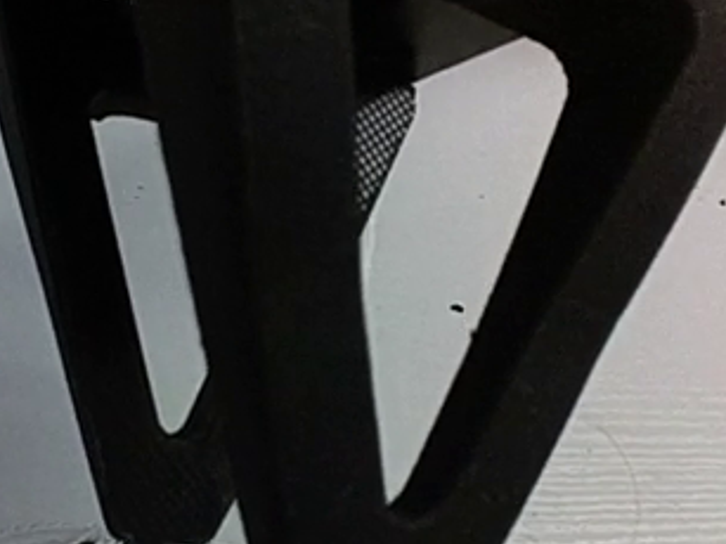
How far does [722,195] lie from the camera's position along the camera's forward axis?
35.1 centimetres

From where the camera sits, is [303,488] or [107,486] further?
[107,486]

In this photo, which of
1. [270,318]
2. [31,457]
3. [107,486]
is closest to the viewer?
[270,318]

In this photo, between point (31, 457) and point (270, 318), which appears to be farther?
point (31, 457)

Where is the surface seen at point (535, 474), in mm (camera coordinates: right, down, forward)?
(15, 17, 67)

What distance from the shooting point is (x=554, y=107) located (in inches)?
14.66

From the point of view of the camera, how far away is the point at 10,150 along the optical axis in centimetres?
9.7

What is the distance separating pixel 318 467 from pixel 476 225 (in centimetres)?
27.2

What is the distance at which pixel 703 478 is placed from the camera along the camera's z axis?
0.857ft

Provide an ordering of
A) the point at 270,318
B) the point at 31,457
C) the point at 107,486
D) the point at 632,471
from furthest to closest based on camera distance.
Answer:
the point at 632,471, the point at 31,457, the point at 107,486, the point at 270,318

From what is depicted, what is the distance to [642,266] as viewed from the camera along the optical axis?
6.9 centimetres

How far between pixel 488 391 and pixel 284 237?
2.4 centimetres

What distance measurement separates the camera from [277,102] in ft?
0.159

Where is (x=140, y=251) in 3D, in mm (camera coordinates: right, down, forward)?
(-83, -8, 294)

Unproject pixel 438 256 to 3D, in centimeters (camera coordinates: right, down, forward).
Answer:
(2.9, -0.6, 30.9)

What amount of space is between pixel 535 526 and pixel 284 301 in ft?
0.712

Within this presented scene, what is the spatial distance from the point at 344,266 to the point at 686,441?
0.254m

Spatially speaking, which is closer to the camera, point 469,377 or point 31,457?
point 469,377

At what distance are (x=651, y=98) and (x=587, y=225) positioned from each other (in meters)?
0.013

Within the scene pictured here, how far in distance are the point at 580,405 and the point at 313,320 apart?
23.9 cm

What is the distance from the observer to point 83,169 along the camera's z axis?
3.89 inches

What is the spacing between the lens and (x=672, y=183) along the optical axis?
0.224 feet

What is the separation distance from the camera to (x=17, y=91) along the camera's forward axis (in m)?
0.095
